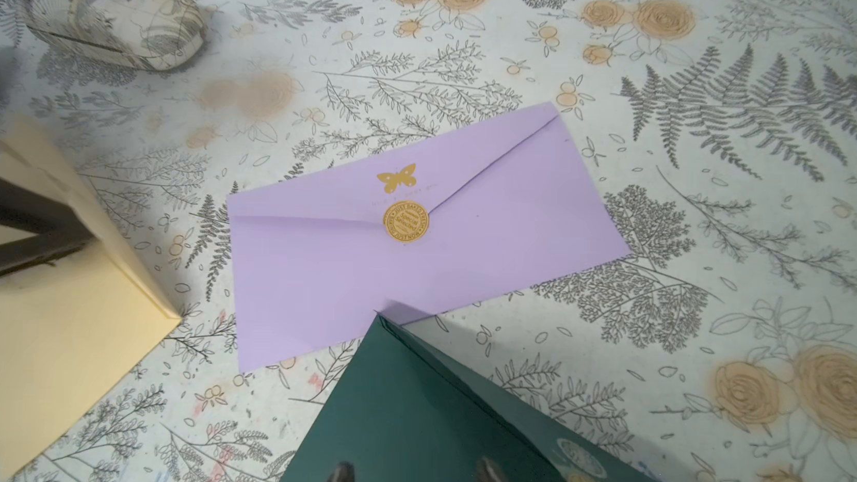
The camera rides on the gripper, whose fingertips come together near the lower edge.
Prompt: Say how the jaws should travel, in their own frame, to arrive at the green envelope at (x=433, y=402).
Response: 0.8 centimetres right, 3.8 centimetres down, 6.7 centimetres forward.

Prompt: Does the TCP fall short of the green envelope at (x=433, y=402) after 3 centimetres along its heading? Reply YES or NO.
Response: YES.

